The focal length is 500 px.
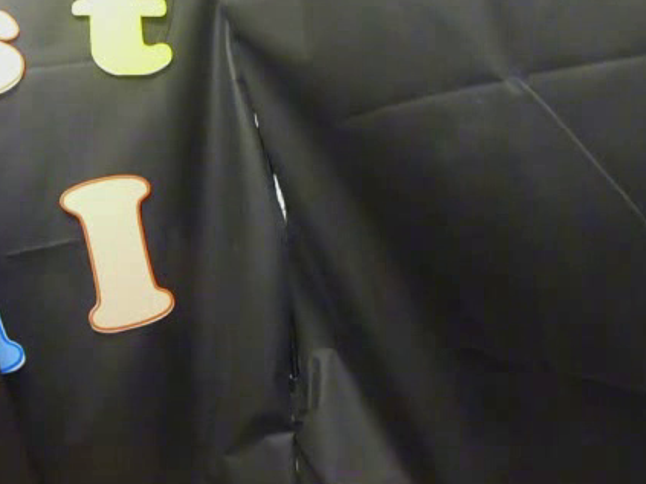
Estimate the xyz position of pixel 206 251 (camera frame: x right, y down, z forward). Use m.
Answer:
(-0.227, 0.019, 0.945)

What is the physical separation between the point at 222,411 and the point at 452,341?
1.662 feet

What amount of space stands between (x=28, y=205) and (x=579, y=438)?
0.94m

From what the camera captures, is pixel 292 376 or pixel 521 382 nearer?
pixel 521 382

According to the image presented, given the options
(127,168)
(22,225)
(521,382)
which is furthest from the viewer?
(127,168)

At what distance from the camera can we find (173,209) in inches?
35.57

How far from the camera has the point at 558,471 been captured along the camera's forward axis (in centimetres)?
55.5

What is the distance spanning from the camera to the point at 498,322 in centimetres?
62.2

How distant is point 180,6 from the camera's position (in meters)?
0.95

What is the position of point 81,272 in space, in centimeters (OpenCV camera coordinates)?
(-41.7, 5.5, 77.8)

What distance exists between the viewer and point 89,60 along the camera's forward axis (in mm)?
817

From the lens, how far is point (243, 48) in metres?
0.97

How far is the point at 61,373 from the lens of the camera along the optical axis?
2.429ft

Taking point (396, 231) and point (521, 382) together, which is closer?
point (521, 382)

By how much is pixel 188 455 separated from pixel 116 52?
948 mm

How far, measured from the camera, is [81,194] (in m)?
0.79

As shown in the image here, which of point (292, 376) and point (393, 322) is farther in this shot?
point (292, 376)

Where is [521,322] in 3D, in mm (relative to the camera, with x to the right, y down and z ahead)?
(261, 107, 591)

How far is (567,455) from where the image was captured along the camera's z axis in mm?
544

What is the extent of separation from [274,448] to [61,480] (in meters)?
0.45

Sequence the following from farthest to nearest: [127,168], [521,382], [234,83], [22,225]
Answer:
[234,83] > [127,168] > [22,225] > [521,382]

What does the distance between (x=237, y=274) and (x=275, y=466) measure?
473 mm

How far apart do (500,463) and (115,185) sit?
2.737 feet
